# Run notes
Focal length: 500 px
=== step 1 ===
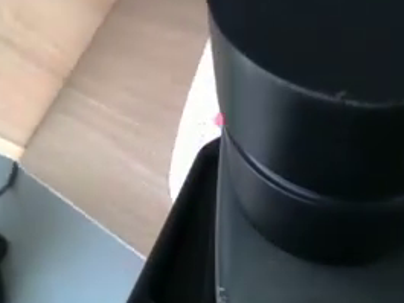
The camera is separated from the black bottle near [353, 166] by 5 cm.
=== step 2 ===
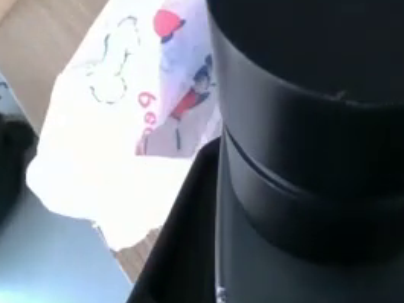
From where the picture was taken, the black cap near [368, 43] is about 5 cm away.
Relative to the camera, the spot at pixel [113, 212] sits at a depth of 28 cm.
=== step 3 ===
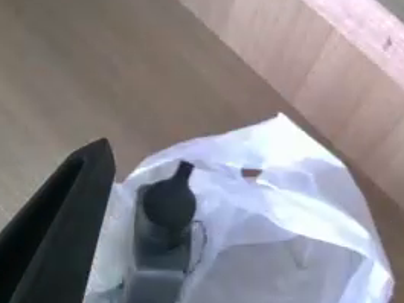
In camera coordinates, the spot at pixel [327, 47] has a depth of 43 cm.
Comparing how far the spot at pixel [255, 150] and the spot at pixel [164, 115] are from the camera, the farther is the spot at pixel [164, 115].
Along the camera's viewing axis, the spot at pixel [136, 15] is 56 cm out.
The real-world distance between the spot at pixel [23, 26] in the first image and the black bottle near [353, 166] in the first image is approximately 72 cm.
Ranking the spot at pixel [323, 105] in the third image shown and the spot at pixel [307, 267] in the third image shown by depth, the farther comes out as the spot at pixel [323, 105] in the third image shown.
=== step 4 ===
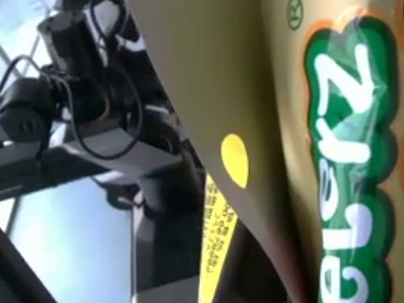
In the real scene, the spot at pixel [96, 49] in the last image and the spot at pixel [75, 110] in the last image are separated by 8 cm, point to point.
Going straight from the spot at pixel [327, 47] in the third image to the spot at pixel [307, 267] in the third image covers 19 cm.
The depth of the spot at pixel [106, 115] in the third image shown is 48 cm.
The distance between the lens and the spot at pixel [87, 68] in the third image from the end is 38 cm.
